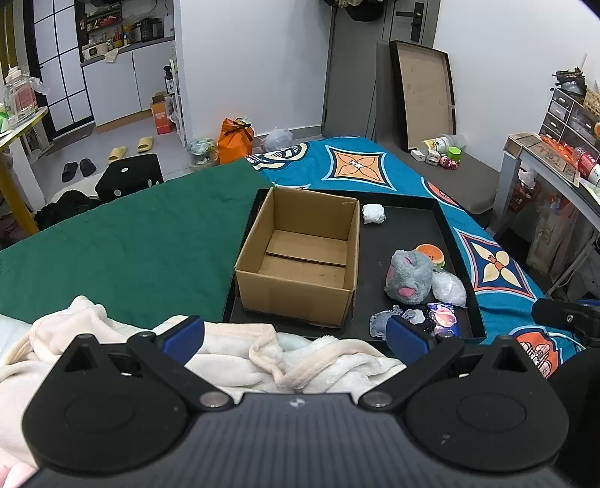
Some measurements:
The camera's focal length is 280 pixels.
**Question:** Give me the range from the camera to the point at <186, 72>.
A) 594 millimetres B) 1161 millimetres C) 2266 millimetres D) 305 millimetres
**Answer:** B)

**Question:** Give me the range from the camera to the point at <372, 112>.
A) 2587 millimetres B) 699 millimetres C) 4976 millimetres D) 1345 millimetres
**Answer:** D)

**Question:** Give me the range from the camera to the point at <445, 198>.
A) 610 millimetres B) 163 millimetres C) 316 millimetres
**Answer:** A)

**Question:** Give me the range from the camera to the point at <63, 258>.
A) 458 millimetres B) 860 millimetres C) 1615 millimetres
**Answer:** A)

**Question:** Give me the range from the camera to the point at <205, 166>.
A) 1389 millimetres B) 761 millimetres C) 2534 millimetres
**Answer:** A)

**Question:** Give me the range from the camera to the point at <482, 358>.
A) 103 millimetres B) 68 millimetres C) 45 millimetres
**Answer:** B)

